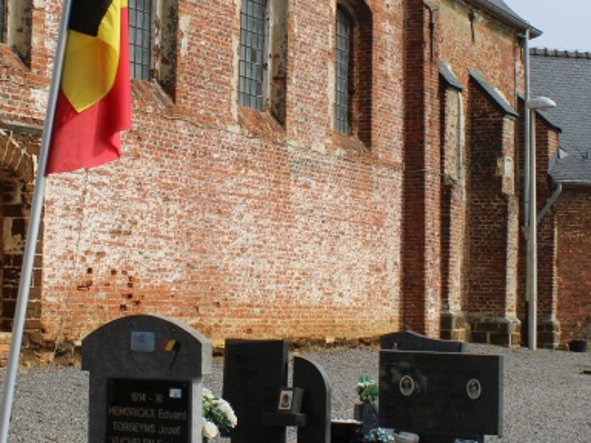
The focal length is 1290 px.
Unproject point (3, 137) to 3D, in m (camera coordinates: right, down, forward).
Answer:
(-3.24, -0.93, 14.11)

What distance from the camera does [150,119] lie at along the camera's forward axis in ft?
55.3

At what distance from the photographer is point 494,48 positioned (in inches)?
1125

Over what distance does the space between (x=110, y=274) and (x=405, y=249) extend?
876cm

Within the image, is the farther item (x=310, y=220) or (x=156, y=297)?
(x=310, y=220)

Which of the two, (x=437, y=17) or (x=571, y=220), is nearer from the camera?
(x=437, y=17)

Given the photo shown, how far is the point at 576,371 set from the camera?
21.8 meters

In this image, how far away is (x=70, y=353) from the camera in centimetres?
1534

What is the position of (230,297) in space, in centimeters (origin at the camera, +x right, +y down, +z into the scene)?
(-95, 110, 1867)

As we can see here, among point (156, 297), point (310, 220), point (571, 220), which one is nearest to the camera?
point (156, 297)

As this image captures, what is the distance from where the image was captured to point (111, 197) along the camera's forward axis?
16.1 m

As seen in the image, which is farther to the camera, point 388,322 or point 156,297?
point 388,322

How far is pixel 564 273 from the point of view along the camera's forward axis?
3177cm

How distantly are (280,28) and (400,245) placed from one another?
17.2 ft

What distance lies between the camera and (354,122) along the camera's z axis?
22956mm

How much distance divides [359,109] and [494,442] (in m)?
11.9

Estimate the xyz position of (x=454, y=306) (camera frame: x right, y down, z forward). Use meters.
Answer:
(3.13, 1.68, 25.88)

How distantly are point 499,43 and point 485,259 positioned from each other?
496cm

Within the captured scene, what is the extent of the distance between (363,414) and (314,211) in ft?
35.9

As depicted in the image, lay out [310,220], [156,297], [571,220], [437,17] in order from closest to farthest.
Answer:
[156,297] → [310,220] → [437,17] → [571,220]

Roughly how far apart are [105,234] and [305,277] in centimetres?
536

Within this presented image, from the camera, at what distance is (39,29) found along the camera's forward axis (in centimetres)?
1480

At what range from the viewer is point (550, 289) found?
30.2m
